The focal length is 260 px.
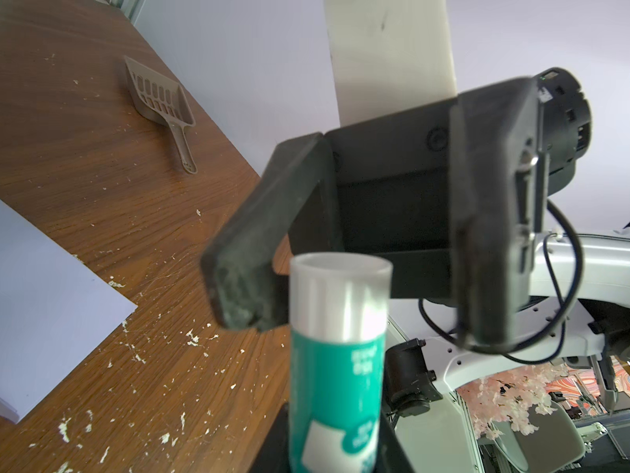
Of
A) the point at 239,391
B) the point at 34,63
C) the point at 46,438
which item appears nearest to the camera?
the point at 46,438

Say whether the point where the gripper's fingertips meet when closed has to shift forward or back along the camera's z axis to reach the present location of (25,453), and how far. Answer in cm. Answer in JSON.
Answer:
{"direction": "forward", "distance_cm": 8.2}

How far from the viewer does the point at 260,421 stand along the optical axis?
29.8cm

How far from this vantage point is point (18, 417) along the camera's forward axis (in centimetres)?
18.0

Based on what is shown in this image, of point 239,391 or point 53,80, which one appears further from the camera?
point 53,80

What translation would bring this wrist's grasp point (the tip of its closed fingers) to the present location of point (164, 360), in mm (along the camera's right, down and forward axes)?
(-152, 58, 171)

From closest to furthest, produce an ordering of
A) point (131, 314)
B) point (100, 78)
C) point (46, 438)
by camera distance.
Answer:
1. point (46, 438)
2. point (131, 314)
3. point (100, 78)

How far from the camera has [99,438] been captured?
200 mm

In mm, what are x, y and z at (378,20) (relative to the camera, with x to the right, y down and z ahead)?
(25, -76, 106)

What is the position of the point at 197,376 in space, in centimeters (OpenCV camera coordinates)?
(-12.3, 13.9, 27.7)

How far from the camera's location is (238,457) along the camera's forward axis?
0.261m

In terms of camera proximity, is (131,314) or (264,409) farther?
(264,409)

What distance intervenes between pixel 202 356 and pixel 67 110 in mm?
308

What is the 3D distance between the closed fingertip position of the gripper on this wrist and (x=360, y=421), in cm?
4.1

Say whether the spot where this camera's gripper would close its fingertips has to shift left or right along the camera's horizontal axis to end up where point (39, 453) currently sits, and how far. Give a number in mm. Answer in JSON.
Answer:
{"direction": "left", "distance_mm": 190}

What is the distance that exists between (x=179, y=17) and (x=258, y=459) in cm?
68.3

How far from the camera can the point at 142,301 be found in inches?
10.92

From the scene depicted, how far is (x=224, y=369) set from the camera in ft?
0.986

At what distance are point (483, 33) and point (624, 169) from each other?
0.348 m

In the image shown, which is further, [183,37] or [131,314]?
[183,37]

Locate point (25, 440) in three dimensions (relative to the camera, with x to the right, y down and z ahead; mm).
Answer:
(-193, 127, 177)

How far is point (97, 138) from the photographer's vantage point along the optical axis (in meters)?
0.342

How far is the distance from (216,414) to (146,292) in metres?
0.139

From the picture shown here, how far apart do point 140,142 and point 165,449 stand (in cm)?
35.3

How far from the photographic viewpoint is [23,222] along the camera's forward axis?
24.4 cm

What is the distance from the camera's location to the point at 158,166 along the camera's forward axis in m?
0.387

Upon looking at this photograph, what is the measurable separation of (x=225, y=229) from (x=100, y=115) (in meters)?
0.411
